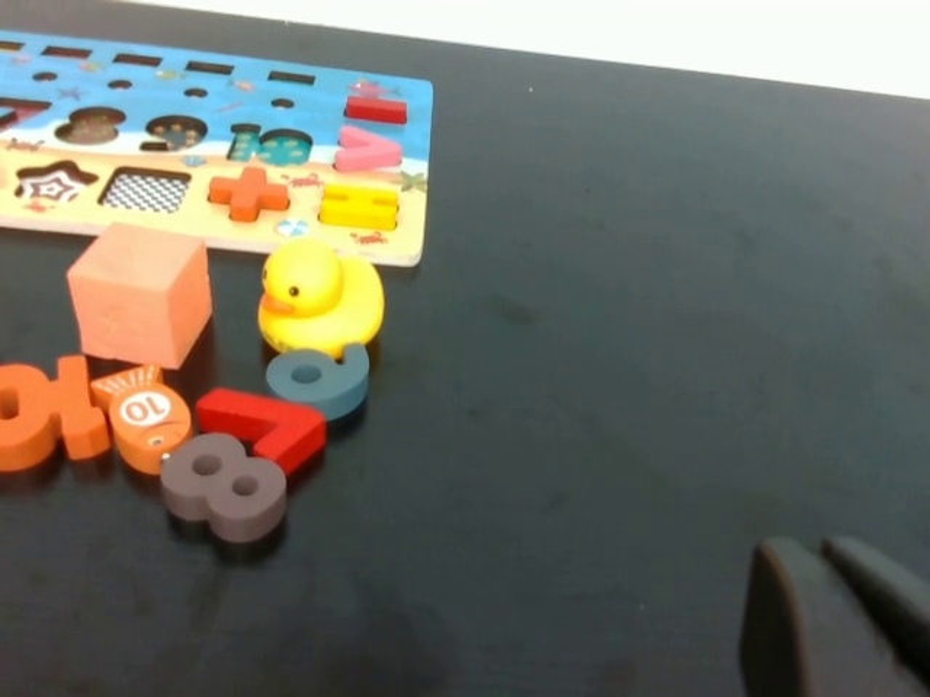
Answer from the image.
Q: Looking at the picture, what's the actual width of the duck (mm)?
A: 40 mm.
